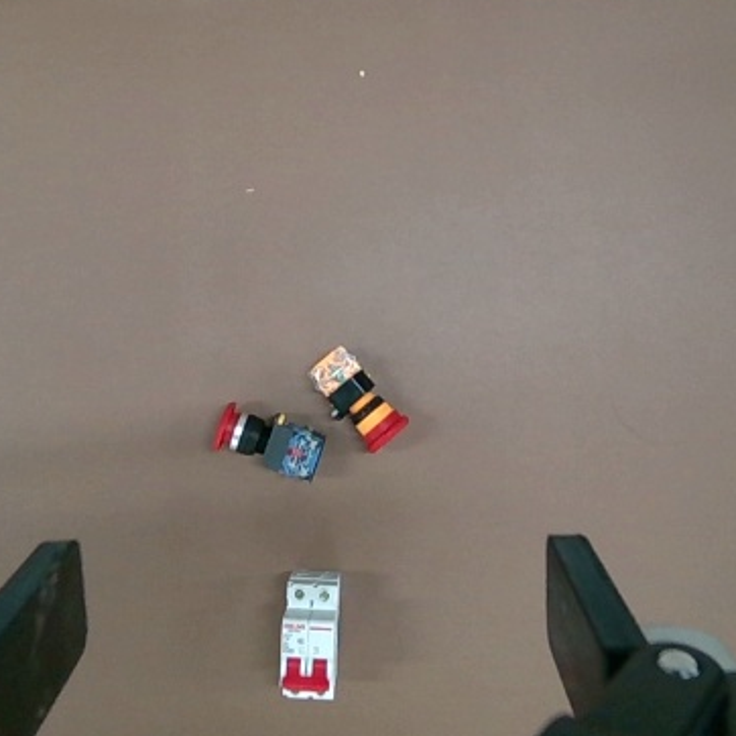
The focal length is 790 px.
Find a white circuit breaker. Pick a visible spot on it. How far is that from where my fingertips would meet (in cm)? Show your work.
Where the fingertips would meet: pixel (314, 551), depth ≈ 16.4 cm
White circuit breaker: pixel (310, 627), depth ≈ 52.1 cm
Ahead = object depth - fingertip depth = 52.1 - 16.4 = 35.7 cm
Right of the fingertips ≈ -2.7 cm
Down from the fingertips ≈ 18.1 cm
Distance = sqrt(ahead^2 + right^2 + down^2) = sqrt(35.7^2 + (-2.7)^2 + 18.1^2) = 40.1 cm
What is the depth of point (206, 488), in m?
0.59
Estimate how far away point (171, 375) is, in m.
0.60
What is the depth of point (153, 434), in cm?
59.8
